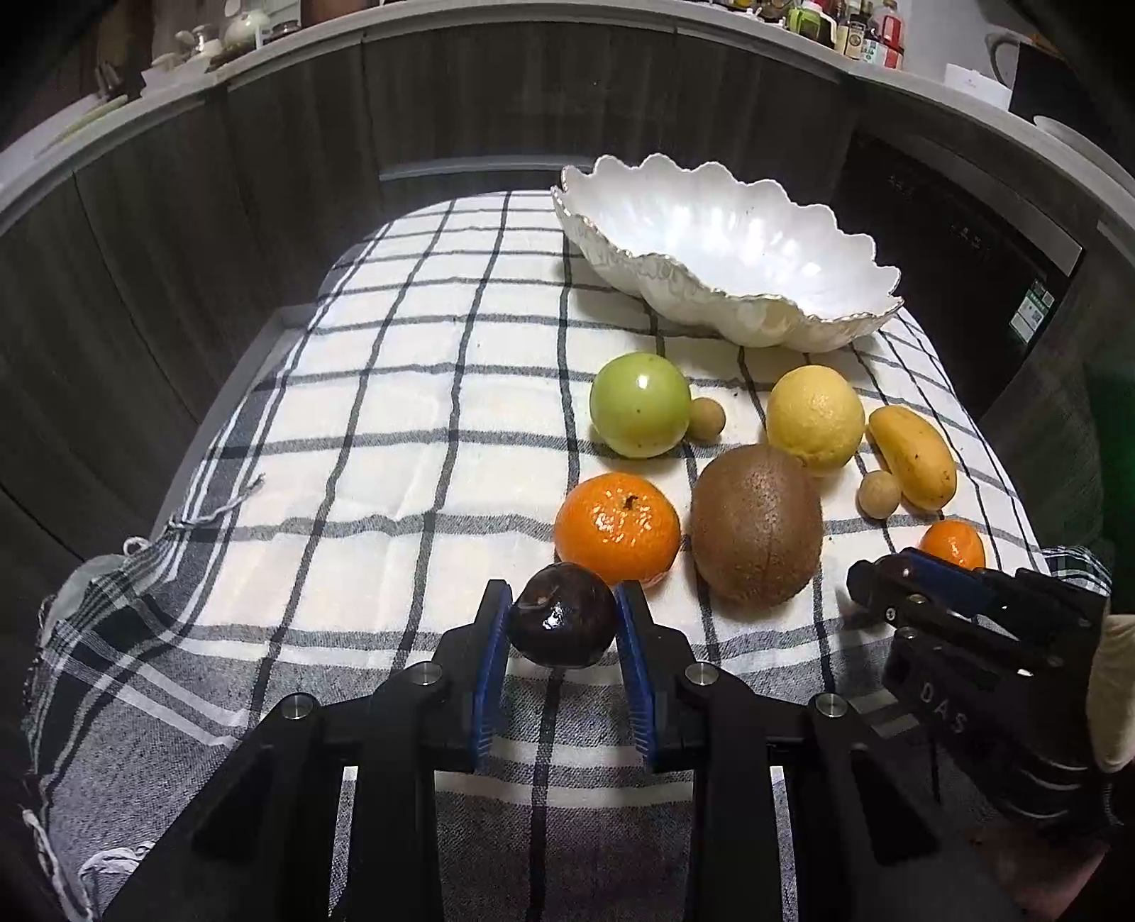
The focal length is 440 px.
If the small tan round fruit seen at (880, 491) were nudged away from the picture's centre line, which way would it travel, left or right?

right

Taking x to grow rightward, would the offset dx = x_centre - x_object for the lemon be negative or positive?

negative

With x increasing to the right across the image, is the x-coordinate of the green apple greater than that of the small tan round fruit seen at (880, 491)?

no

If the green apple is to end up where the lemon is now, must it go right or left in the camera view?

right

